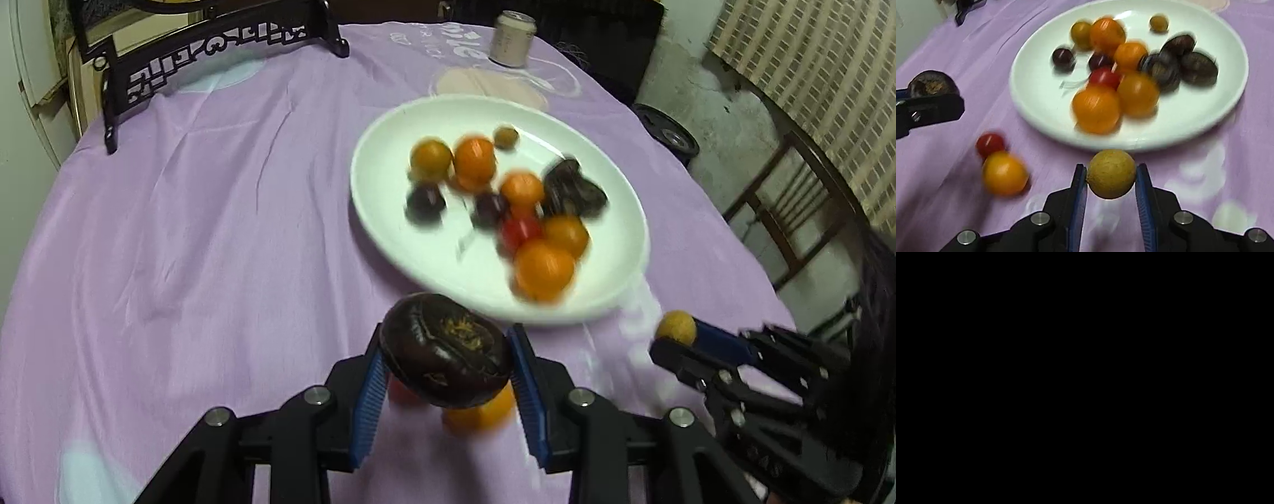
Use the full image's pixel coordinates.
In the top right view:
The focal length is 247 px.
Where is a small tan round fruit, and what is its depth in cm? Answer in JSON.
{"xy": [1111, 173], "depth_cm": 10.9}
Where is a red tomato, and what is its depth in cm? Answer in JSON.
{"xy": [990, 143], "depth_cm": 20.3}
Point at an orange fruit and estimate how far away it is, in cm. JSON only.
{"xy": [1004, 173], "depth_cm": 17.6}
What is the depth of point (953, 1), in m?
1.26
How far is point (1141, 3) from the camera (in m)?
0.33
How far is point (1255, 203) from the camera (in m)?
0.15
